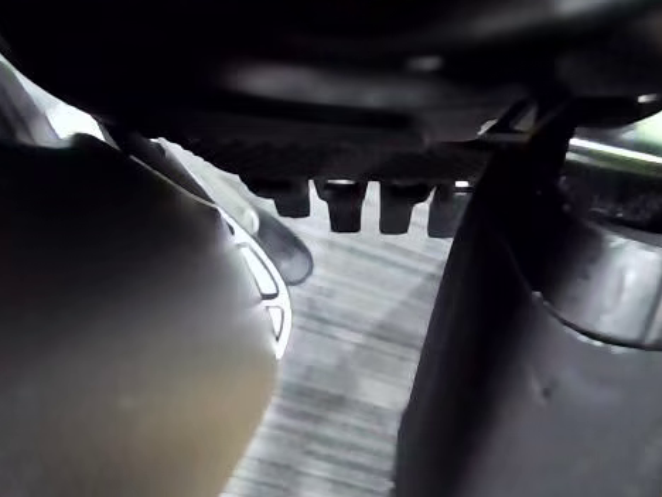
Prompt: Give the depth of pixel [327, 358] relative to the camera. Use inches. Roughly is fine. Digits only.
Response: 24

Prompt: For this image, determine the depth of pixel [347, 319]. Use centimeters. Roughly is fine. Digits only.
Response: 61

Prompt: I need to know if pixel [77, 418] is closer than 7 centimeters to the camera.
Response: No.

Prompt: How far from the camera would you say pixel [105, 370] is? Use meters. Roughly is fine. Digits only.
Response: 0.12

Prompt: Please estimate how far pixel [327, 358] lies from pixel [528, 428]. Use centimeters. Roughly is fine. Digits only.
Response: 58

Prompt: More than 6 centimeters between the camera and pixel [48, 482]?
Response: Yes.

